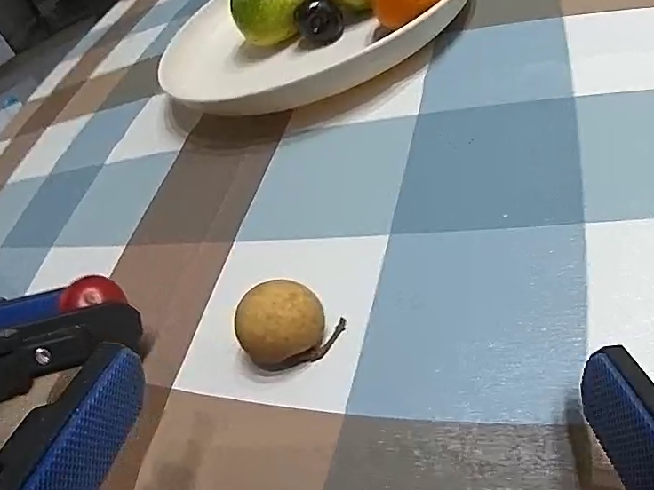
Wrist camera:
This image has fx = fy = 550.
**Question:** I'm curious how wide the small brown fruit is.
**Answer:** 27 millimeters.

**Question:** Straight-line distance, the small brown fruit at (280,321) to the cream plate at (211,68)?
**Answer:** 218 millimeters.

